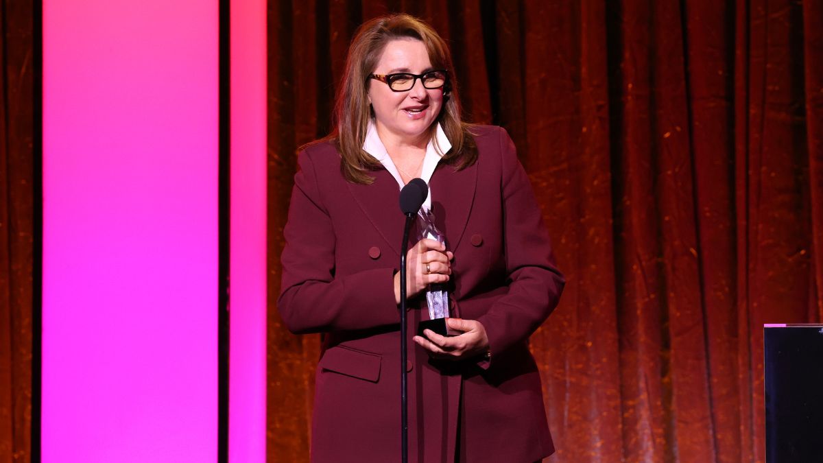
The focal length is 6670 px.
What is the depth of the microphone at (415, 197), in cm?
1417.1
